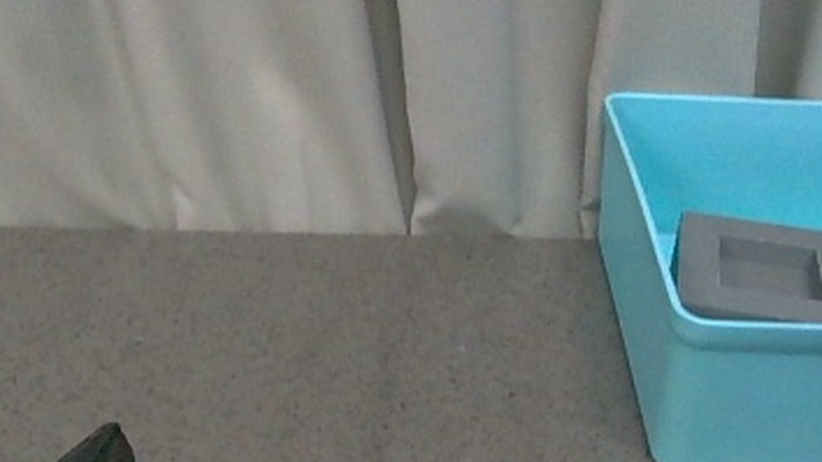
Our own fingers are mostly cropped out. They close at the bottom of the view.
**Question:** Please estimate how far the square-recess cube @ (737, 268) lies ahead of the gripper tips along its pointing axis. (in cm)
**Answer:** 34.4 cm

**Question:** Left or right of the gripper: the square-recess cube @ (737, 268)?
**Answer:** right

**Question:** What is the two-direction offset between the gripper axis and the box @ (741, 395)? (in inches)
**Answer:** 5.3 in to the right; 7.6 in down

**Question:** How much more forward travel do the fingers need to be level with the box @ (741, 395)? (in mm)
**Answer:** 260 mm

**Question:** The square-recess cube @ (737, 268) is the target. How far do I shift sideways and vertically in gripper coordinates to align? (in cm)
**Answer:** 15.5 cm to the right; 17.2 cm down

